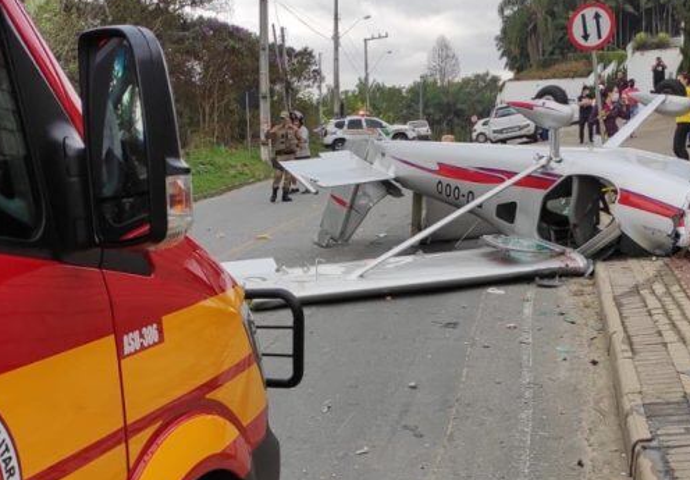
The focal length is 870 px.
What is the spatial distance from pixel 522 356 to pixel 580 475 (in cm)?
211

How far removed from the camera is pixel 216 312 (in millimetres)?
2427

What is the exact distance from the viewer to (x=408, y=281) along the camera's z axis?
8.76m

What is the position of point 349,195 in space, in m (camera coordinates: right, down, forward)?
(0.06, -0.56, 11.18)

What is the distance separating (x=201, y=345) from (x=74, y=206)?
639 mm

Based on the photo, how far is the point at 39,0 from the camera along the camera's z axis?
16193 mm

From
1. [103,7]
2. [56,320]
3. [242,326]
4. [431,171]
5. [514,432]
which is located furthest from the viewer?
[103,7]

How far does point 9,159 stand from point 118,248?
0.30 m

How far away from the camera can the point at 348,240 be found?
451 inches

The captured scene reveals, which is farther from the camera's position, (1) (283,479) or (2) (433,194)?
(2) (433,194)

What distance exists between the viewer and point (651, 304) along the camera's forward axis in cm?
738

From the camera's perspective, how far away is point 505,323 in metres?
7.64

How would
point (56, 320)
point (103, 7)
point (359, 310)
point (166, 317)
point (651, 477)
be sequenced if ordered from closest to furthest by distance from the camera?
point (56, 320)
point (166, 317)
point (651, 477)
point (359, 310)
point (103, 7)

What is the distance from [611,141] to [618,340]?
5.15 metres

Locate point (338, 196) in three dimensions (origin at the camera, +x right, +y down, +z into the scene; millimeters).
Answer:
(-87, -553, 11291)

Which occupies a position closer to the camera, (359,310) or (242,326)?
(242,326)

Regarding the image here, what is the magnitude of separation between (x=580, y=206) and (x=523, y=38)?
71.6 metres

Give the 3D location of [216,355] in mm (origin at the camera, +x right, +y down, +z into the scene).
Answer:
(-355, 319, 2383)

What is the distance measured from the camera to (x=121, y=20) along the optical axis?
27.7 m

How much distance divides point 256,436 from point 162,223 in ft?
3.55

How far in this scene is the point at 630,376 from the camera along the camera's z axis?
218 inches

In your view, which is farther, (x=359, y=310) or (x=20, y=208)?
(x=359, y=310)

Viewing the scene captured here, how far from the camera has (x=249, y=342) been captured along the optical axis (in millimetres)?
2678
